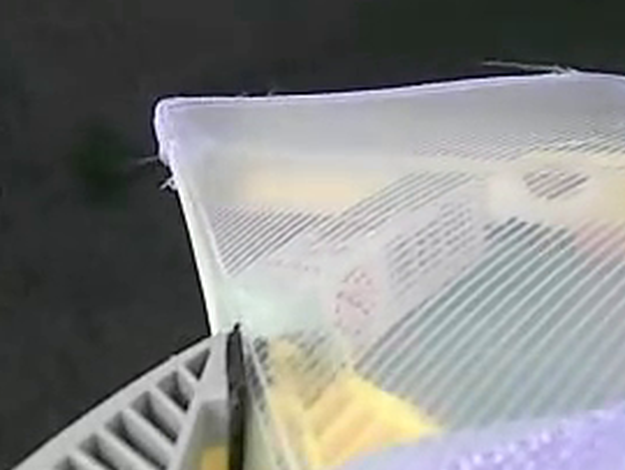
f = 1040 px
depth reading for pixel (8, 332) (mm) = 324
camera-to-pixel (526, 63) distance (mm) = 327
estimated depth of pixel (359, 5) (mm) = 332
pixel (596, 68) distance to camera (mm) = 325
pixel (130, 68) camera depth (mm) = 331
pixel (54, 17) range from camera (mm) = 334
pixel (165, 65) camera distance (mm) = 331
